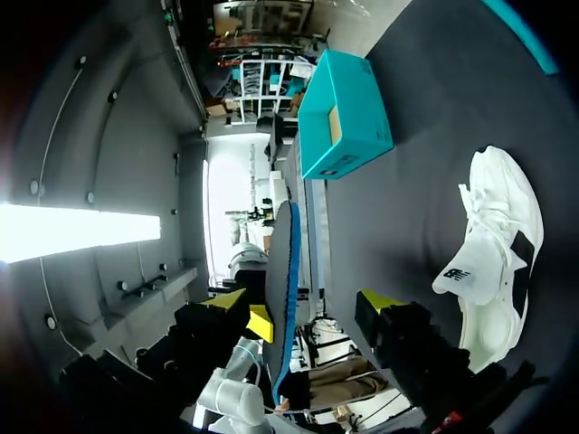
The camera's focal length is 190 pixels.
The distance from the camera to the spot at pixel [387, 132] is 0.38 m.
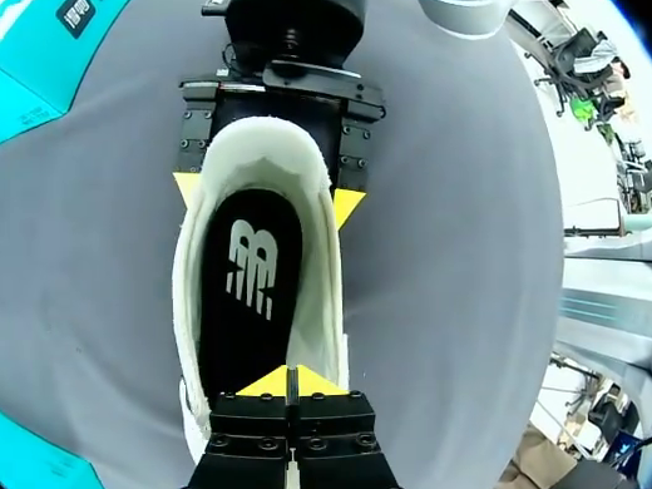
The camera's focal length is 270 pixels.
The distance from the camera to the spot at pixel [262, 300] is 0.15 m.
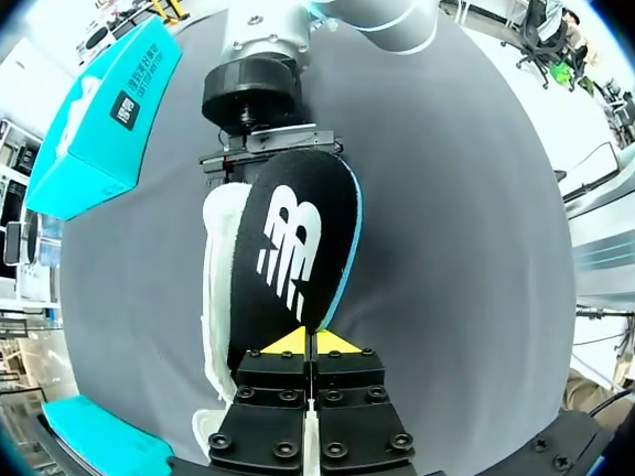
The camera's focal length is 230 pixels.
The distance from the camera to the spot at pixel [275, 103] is 0.14 m.
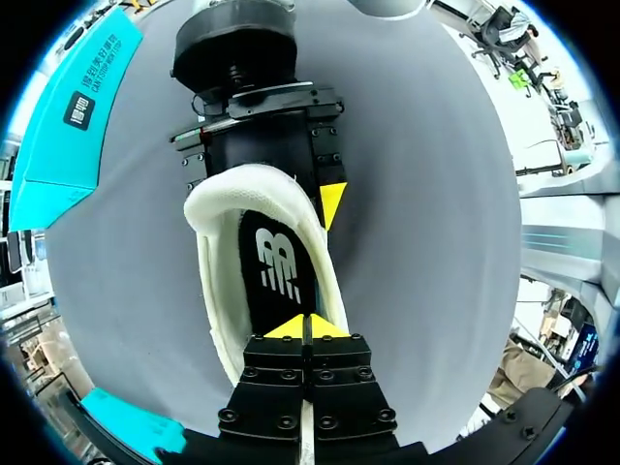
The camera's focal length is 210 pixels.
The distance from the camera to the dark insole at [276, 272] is 0.15 m.
